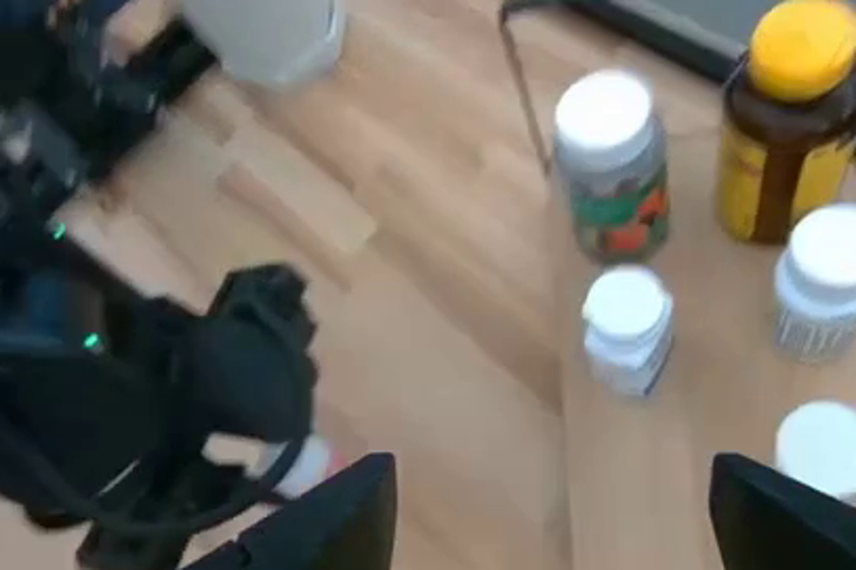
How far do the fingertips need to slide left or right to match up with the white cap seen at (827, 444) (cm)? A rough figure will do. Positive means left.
-14
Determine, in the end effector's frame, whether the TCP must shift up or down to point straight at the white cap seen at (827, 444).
down
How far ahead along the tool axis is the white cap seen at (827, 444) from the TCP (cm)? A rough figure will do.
18
